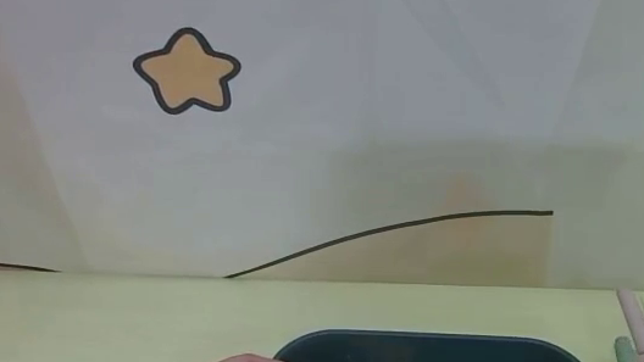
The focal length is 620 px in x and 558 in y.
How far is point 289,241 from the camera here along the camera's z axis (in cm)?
64.1

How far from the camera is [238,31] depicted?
547 mm

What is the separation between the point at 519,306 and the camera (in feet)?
1.96

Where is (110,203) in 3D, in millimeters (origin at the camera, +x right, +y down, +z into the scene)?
(-201, 25, 631)

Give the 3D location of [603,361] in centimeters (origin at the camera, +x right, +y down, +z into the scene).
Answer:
(25.3, 18.0, 52.7)

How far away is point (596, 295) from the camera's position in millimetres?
600

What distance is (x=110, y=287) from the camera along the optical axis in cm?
66.7

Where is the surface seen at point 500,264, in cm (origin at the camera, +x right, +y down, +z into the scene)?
(18.2, 9.5, 61.5)

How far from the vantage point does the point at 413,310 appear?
60.2 centimetres

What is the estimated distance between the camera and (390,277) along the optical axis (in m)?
0.64

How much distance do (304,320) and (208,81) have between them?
10.31 inches

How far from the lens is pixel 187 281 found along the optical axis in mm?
672

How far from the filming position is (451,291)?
2.043ft
